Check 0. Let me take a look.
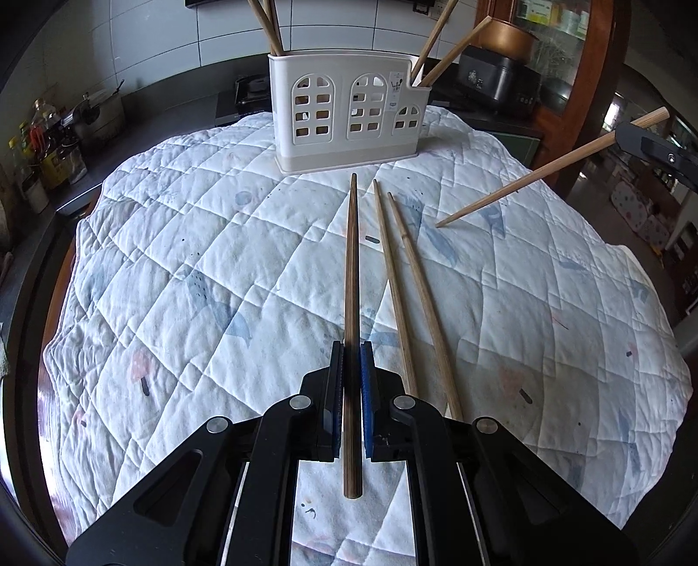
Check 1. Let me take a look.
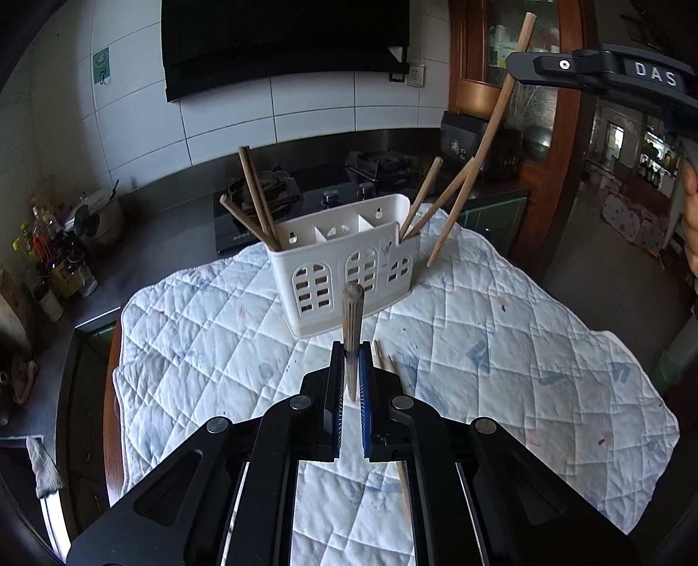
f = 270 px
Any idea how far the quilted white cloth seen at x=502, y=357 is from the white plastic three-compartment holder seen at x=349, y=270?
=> 237 millimetres
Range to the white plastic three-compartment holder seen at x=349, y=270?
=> 311 millimetres
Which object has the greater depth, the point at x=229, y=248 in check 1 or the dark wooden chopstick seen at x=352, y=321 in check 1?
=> the point at x=229, y=248 in check 1
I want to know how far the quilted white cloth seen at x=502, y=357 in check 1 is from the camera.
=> 314 millimetres
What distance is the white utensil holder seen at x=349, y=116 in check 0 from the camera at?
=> 258 millimetres
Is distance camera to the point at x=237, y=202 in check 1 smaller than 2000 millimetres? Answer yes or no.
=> yes
